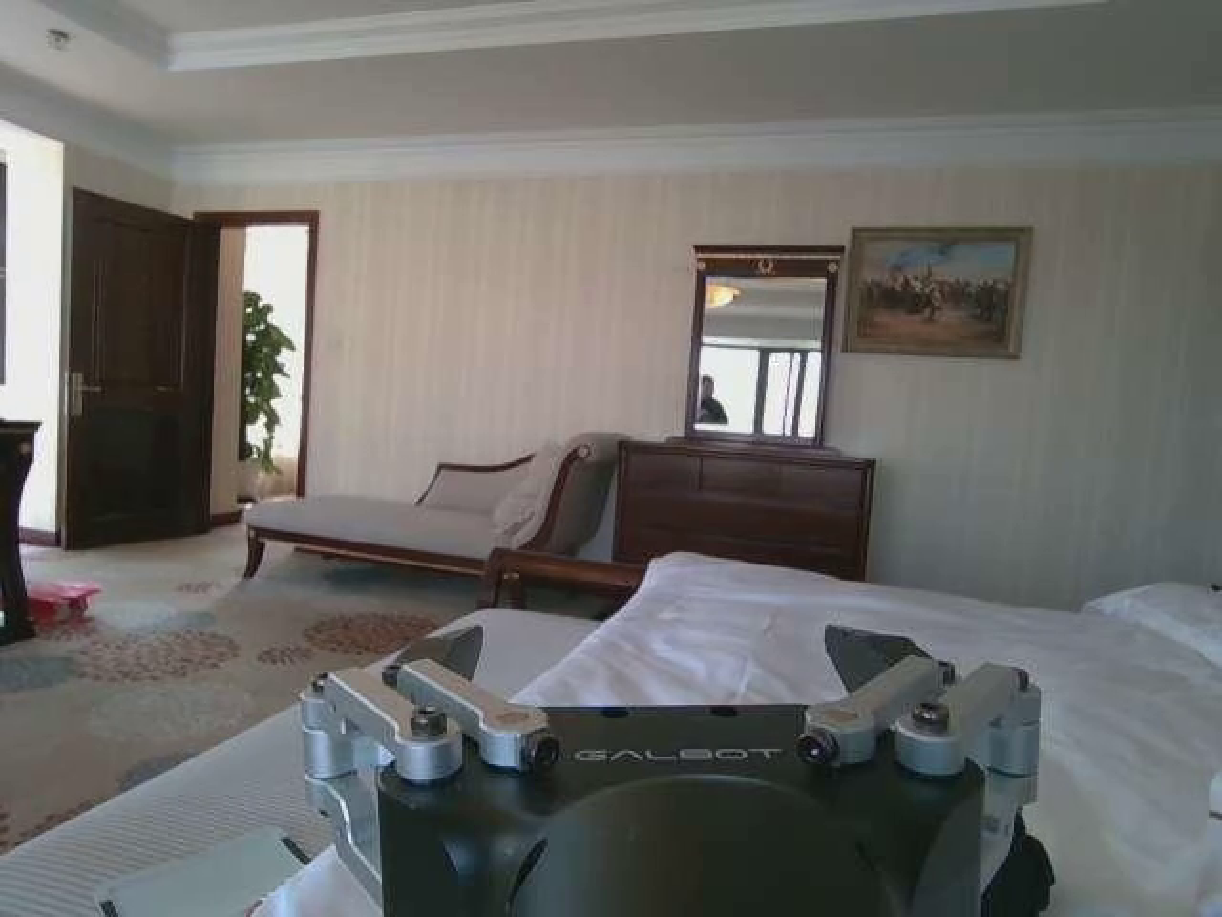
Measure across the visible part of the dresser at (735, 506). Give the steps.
True size ≈ 113.0 cm
Edge pixels: (617, 498), (868, 516)
Size in pixels = √((868 − 617)² + (516 − 498)²) = 252 px
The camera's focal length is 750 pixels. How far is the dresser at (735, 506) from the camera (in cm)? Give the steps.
Depth = focal length × true size / size in pixels = 750 × 113.0 / 252 = 336.3 cm
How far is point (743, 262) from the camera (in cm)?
377.1
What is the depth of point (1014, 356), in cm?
349.0
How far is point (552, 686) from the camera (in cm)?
101.7
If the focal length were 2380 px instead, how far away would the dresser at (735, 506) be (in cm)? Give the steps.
Depth = focal length × true size / size in pixels = 2380 × 113.0 / 252 = 1067.2 cm
